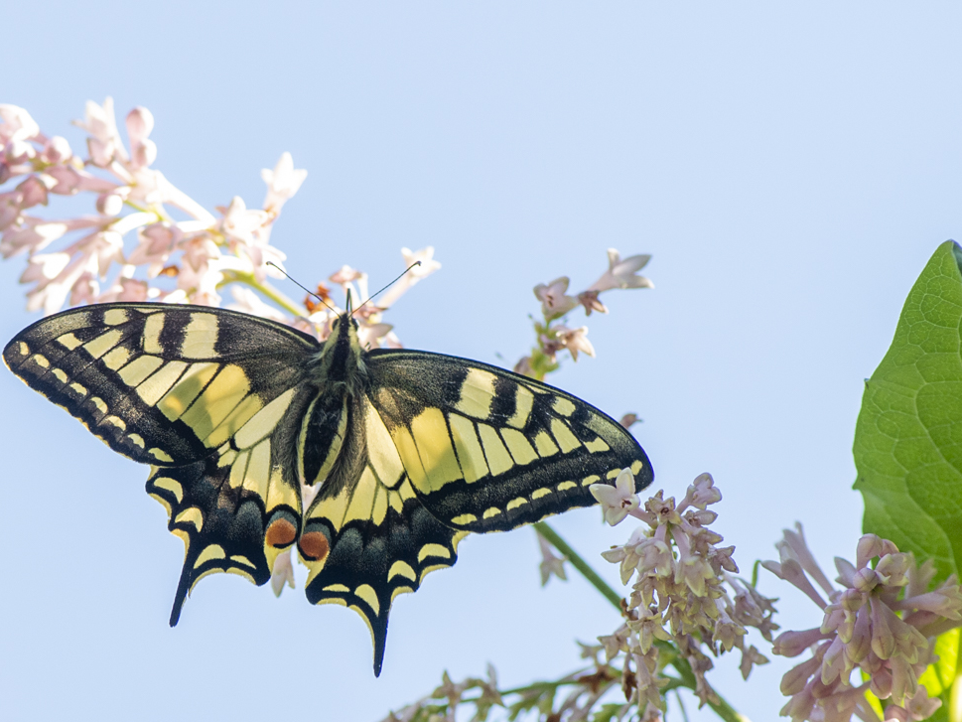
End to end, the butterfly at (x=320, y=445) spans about 8.3 centimeters.
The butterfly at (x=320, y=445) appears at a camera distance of 20.8 centimeters.
